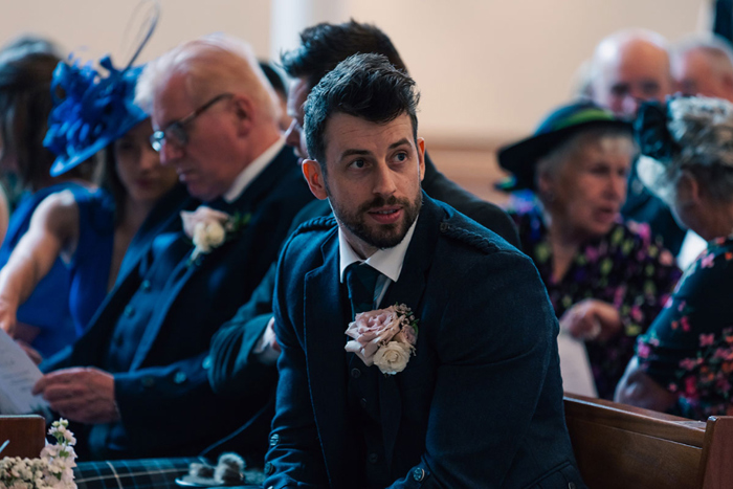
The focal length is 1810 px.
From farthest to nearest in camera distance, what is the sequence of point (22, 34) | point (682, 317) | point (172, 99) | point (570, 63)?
point (570, 63) → point (22, 34) → point (172, 99) → point (682, 317)

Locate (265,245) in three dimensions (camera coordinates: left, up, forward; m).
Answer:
(0.30, 0.00, 5.37)

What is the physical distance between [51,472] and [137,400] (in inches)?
71.0

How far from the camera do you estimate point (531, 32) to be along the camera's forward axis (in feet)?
45.8

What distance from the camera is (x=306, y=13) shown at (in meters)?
10.1

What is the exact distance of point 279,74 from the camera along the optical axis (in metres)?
8.08

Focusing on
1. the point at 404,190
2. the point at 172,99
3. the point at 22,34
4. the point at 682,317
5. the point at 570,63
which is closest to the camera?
the point at 404,190

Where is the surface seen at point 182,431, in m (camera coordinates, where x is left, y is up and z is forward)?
(0.53, -0.54, 5.21)

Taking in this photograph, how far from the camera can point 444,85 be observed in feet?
44.4

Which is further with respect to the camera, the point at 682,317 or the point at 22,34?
the point at 22,34

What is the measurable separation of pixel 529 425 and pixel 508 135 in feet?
33.8

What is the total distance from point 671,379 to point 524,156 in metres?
2.61

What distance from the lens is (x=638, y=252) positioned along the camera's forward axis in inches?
266

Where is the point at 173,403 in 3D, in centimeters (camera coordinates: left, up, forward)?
(55, -45, 512)

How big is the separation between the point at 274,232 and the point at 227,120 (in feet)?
1.72

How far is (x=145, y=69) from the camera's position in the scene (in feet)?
21.1

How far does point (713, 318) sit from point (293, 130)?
1.19 meters

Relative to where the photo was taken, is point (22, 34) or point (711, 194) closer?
point (711, 194)

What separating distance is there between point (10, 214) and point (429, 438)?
564 cm

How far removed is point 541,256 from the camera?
22.5 ft

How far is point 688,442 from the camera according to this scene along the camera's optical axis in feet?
11.8

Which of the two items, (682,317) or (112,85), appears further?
(112,85)

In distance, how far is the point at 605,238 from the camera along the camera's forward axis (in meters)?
6.87
